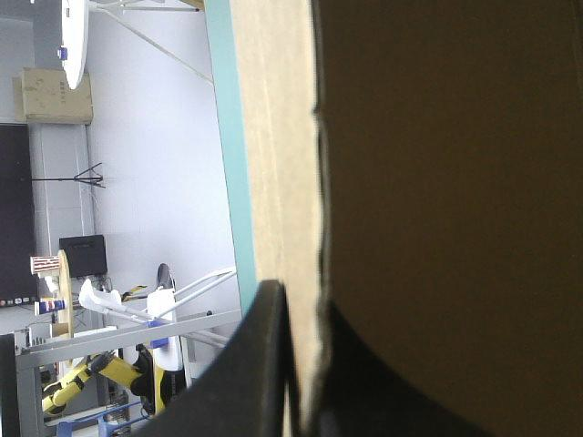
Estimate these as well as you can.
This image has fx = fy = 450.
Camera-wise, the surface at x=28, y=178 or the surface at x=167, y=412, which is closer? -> surface at x=167, y=412
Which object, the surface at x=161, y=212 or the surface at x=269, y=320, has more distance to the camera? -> surface at x=161, y=212
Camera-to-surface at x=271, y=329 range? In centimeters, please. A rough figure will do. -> 9
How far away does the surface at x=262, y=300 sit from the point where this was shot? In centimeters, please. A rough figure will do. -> 10
